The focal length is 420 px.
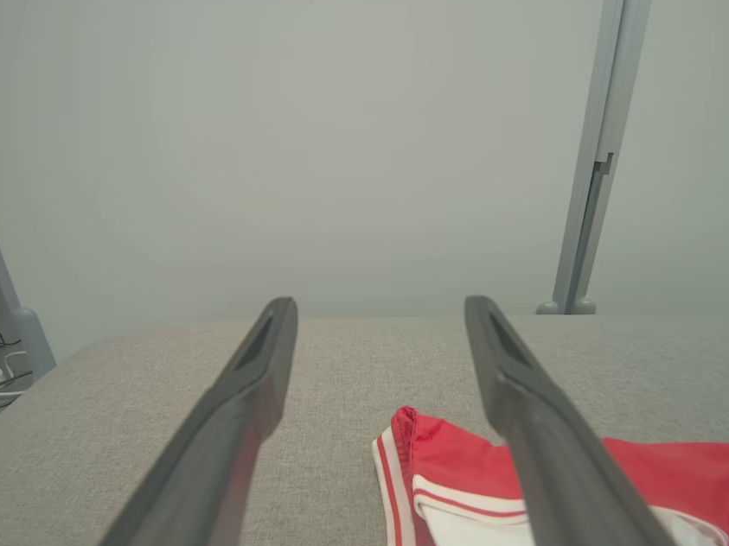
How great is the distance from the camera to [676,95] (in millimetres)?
622

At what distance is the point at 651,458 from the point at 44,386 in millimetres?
485

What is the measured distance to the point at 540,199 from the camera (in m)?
0.69

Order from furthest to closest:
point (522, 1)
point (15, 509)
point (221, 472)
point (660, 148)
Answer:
1. point (660, 148)
2. point (522, 1)
3. point (15, 509)
4. point (221, 472)

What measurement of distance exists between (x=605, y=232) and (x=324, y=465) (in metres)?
0.66

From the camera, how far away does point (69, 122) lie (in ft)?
2.17

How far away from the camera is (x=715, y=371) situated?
1.126ft

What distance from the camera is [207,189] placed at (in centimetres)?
69.7

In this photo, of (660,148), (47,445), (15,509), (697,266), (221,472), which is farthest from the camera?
(697,266)

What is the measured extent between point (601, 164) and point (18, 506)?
79.9 centimetres

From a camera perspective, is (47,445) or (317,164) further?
(317,164)

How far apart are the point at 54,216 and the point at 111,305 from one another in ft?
0.57

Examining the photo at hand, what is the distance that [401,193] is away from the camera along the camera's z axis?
0.69 m

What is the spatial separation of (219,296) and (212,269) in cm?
5.2

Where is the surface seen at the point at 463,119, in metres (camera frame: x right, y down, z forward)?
(0.154, -0.237, 0.645)

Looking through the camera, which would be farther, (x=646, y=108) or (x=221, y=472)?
(x=646, y=108)

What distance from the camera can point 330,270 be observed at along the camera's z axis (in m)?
0.74

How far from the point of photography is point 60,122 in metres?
0.66

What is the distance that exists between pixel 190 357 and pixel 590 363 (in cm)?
36.6

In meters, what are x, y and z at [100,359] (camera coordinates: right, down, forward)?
(-0.254, 0.084, 0.417)

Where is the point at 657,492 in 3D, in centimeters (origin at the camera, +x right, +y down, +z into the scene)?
(16.7, 12.6, 22.4)

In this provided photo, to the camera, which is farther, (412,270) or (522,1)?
(412,270)

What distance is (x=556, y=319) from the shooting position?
46.3cm
